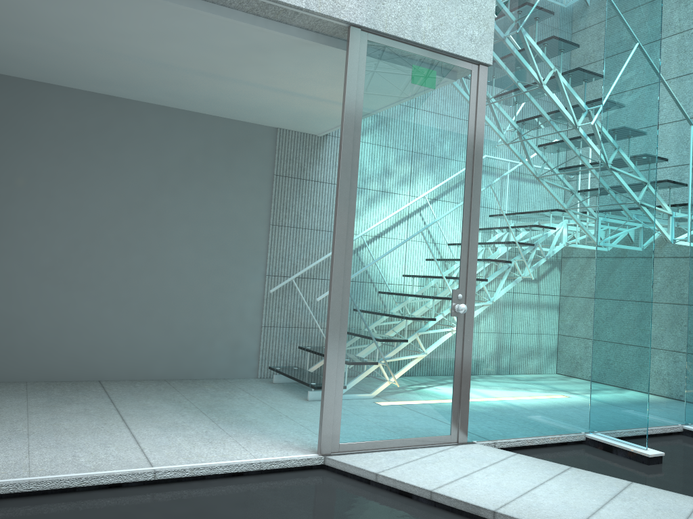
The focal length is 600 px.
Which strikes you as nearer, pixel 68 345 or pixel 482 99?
pixel 482 99

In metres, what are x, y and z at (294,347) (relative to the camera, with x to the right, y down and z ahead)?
(-0.42, 0.88, 4.84)

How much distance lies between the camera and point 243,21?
112 inches

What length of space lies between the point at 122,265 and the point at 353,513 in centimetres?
270

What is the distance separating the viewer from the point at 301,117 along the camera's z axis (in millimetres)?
4471

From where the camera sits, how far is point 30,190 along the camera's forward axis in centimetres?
399

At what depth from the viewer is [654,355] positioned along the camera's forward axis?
12.9ft

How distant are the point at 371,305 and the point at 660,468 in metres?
1.79

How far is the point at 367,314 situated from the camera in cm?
291

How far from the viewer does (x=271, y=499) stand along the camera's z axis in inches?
91.9

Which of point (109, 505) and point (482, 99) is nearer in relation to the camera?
point (109, 505)

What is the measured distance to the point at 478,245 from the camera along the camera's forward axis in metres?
3.24

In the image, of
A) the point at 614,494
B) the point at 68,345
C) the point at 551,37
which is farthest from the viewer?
the point at 68,345

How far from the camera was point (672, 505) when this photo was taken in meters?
2.41

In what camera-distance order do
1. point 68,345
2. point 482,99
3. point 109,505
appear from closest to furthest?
point 109,505 < point 482,99 < point 68,345

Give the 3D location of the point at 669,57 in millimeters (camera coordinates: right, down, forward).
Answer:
(2204, -1240, 4090)

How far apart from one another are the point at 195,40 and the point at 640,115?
255cm

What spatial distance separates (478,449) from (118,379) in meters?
2.56

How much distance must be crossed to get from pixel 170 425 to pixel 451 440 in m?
1.46

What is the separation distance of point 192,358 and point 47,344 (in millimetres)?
987

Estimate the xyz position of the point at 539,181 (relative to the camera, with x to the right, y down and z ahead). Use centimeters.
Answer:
(112, -33, 348)

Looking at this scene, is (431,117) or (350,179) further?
(431,117)

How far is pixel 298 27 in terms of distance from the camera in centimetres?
297
